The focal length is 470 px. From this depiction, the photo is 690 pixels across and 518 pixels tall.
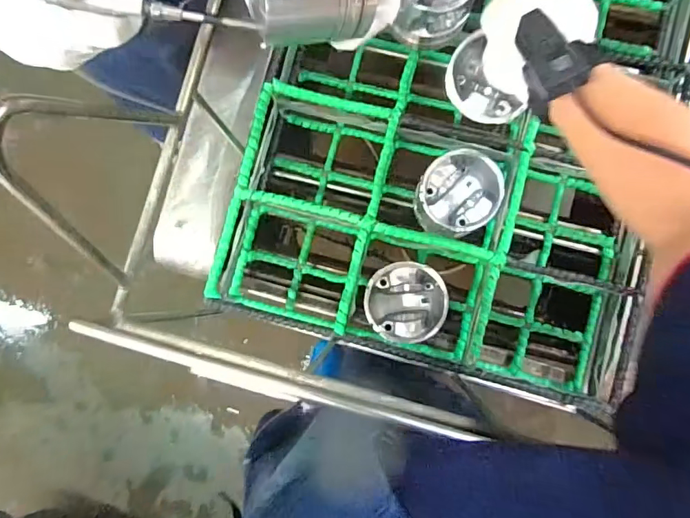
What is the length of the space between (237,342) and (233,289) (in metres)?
0.728

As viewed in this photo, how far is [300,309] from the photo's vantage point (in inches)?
24.84

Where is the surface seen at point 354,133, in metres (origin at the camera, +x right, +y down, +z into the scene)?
(0.013, -0.171, 0.645)

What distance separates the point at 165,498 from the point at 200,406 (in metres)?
0.260

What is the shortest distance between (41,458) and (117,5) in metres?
1.387

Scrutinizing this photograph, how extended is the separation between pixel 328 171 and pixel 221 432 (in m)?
0.952

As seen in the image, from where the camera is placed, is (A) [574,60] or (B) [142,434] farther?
(B) [142,434]

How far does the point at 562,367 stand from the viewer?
633 mm

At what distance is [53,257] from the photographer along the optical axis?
1391 mm

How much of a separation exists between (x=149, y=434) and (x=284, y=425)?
90.2cm

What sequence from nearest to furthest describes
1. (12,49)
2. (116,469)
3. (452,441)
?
(452,441), (12,49), (116,469)

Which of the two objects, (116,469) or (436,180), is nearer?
(436,180)

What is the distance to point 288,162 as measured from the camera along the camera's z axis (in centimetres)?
64.1

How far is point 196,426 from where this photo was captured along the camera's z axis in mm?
1330

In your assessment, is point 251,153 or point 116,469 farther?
point 116,469

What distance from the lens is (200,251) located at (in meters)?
0.625

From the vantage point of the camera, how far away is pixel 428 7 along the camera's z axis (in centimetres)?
47.6

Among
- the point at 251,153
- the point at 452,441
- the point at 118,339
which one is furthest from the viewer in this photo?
the point at 251,153

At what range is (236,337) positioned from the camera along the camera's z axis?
4.350 feet

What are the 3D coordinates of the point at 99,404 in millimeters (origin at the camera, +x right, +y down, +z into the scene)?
(-704, 418, 1358)

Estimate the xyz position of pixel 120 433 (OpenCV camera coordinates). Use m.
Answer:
(-0.630, 0.491, 1.331)

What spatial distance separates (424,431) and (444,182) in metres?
0.338

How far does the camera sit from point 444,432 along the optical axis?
303 millimetres
